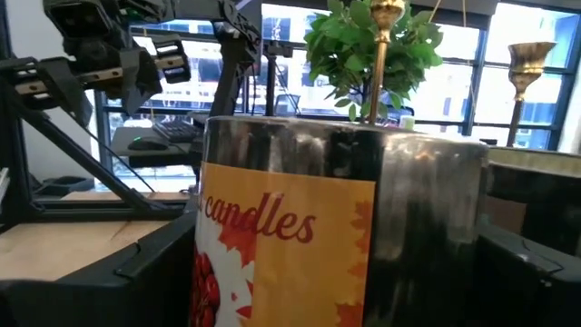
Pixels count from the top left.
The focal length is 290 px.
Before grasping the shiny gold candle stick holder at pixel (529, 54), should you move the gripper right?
yes

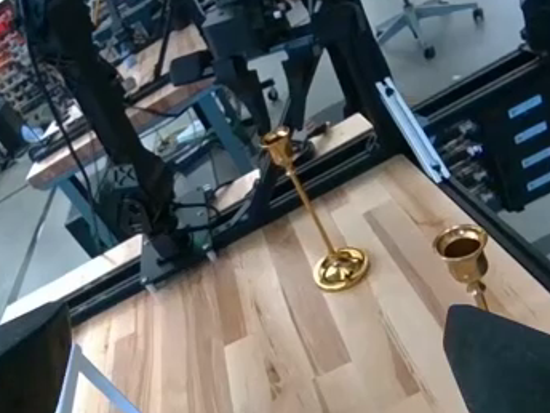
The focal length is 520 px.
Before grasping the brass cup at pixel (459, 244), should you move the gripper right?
yes

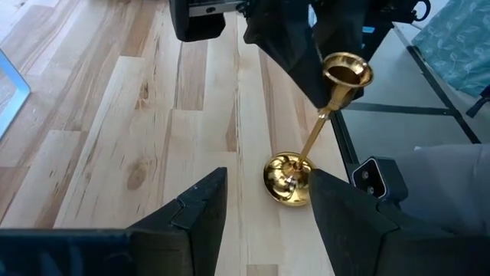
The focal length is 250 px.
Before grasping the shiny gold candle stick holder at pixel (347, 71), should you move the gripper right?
yes

